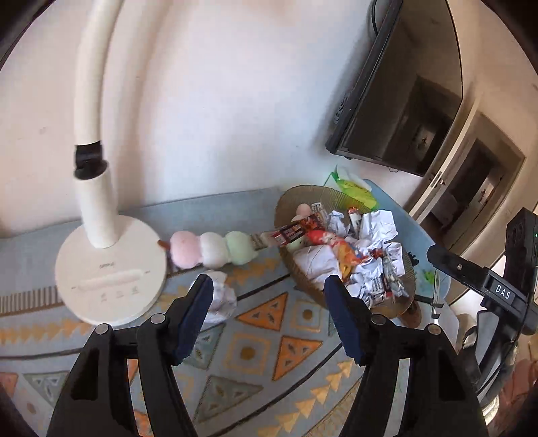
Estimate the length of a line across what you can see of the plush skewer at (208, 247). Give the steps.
Real size ≈ 4.5 cm
Edge pixels: (208, 232), (208, 268)
Size in the image = 268 − 232 = 36 px
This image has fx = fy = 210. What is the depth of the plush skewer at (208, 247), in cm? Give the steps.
Depth = focal length × real size / size in the image = 210 × 4.5 / 36 = 26.2 cm
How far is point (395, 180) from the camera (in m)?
0.91
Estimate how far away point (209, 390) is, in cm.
14.9
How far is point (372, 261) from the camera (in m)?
0.25
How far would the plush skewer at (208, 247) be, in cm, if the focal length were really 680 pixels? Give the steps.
Depth = focal length × real size / size in the image = 680 × 4.5 / 36 = 85.0 cm
